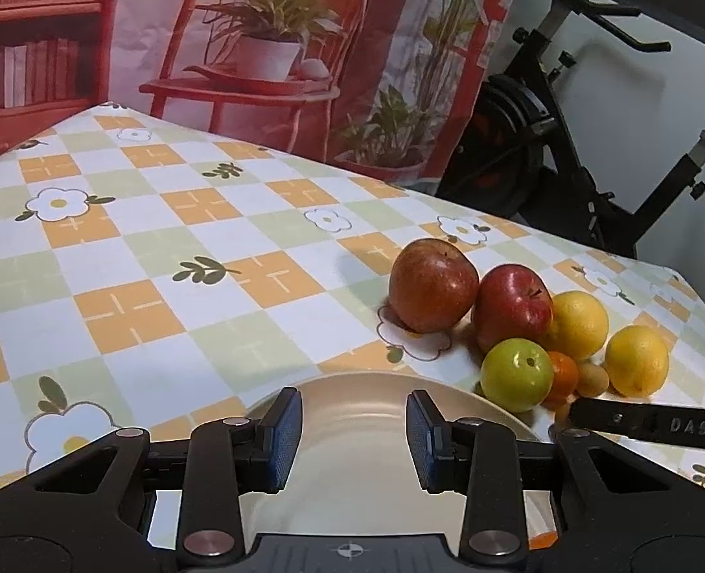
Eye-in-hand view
Prompt: What's the range from the camera to the exercise bike at x=548, y=131? A rough figure will do. Say it as you would aloud.
Response: Forty-nine inches.

Prompt: Given the cream plate at x=355, y=406 and the table at x=135, y=269, return the one farther from the camera.
Response: The table.

Prompt: Estimate the distance from the camera to point x=253, y=363. A rough figure will do. Say it as you would aloud.
Response: Eleven inches.

Prompt: Give an estimate of the distance between the table at x=135, y=269 and the exercise bike at x=548, y=131. A rough figure will do. Say it as you would aloud.
Response: Fifty inches.

Prompt: By what amount is point x=567, y=79 deeper than point x=338, y=468? A rough figure will do. Say it as you would aloud.
Response: Forty-seven inches.

Prompt: Distance of point x=485, y=342 from the lens? A rough figure will do. Say it as you would aloud.
Response: Thirteen inches.

Prompt: Does point x=367, y=117 appear deeper in the image than point x=626, y=110?
Response: No.

